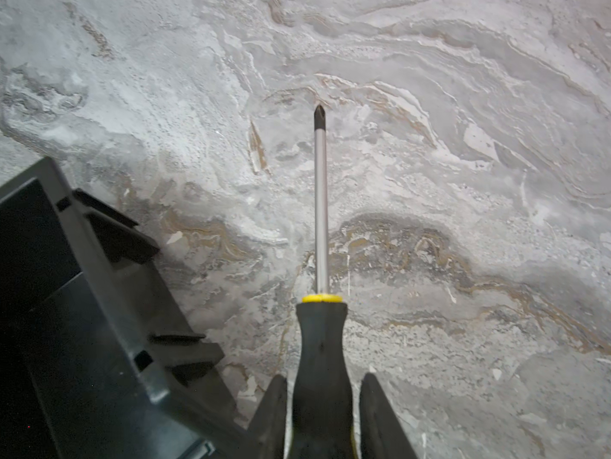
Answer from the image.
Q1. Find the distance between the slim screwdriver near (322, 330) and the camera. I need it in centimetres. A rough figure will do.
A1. The slim screwdriver near (322, 330) is at a depth of 9 centimeters.

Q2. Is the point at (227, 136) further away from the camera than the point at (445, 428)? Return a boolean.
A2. True

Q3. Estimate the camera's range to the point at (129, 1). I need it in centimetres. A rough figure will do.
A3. The camera's distance to the point at (129, 1) comes out to 34 centimeters.

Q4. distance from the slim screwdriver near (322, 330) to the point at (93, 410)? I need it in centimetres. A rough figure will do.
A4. Measured point to point, the slim screwdriver near (322, 330) and the point at (93, 410) are 19 centimeters apart.

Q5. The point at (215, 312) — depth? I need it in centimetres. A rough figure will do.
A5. The camera's distance to the point at (215, 312) comes out to 20 centimeters.

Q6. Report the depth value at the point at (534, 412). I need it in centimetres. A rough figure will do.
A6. The point at (534, 412) appears at a camera distance of 16 centimeters.

